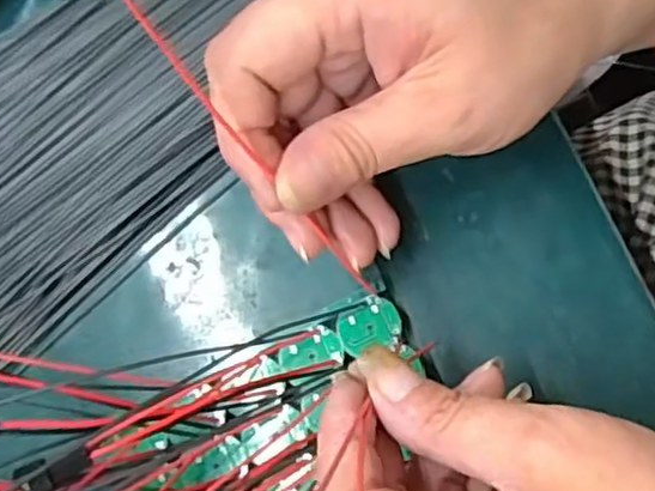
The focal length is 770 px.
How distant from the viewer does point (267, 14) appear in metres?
0.21

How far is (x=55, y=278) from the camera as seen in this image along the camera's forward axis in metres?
0.30

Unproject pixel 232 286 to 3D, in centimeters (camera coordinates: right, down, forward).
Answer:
(-3.3, 1.6, 28.7)

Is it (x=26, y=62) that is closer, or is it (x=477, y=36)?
(x=477, y=36)

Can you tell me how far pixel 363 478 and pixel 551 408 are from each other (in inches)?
1.91

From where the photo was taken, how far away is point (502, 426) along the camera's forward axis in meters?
0.18

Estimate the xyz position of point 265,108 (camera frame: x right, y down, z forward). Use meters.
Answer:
(-0.015, -0.036, 0.215)

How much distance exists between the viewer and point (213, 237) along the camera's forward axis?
29.1 cm

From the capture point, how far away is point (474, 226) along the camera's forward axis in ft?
0.90

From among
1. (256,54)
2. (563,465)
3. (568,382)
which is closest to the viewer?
(563,465)

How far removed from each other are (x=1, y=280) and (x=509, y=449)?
0.654 ft

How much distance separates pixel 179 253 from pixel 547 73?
0.15 metres

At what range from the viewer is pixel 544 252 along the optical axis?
0.874ft

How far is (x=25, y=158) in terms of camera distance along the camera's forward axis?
0.992ft

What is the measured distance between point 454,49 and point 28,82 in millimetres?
175

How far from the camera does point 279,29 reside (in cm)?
20.6

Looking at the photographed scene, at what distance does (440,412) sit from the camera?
0.20 meters

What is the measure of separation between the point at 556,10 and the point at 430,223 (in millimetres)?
89

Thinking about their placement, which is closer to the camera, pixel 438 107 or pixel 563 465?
pixel 563 465

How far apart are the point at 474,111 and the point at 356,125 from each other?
0.03 metres

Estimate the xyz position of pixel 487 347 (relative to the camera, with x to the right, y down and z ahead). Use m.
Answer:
(0.056, 0.036, 0.261)

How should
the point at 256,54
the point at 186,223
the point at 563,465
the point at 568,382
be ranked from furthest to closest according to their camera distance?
the point at 186,223 > the point at 568,382 > the point at 256,54 > the point at 563,465

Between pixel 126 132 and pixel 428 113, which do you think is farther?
pixel 126 132
